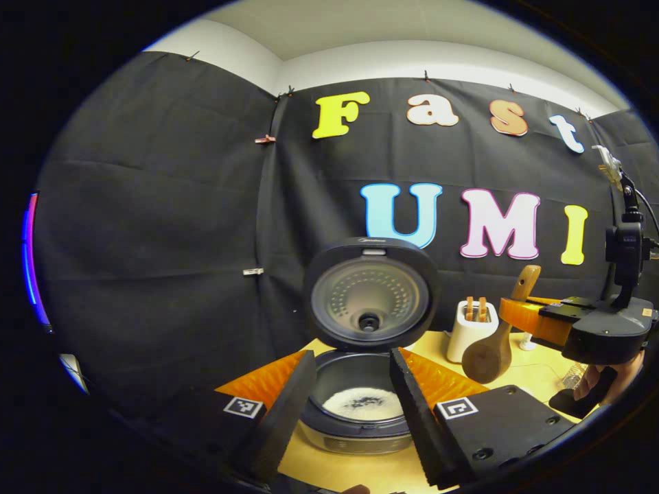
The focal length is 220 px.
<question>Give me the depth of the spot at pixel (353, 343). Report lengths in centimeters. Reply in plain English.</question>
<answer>From the viewpoint of this photo, the spot at pixel (353, 343) is 40.0 centimeters away.</answer>
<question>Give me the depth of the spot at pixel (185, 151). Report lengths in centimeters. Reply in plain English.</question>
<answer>From the viewpoint of this photo, the spot at pixel (185, 151) is 61.9 centimeters away.</answer>
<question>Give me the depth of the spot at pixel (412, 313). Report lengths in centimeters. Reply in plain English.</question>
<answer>From the viewpoint of this photo, the spot at pixel (412, 313) is 36.2 centimeters away.</answer>
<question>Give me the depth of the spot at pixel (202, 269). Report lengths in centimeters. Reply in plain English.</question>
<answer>From the viewpoint of this photo, the spot at pixel (202, 269) is 74.8 centimeters away.</answer>
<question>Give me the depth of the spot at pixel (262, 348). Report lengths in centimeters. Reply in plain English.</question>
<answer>From the viewpoint of this photo, the spot at pixel (262, 348) is 100.1 centimeters away.</answer>
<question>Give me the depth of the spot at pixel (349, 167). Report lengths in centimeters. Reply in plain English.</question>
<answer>From the viewpoint of this photo, the spot at pixel (349, 167) is 90.3 centimeters away.</answer>
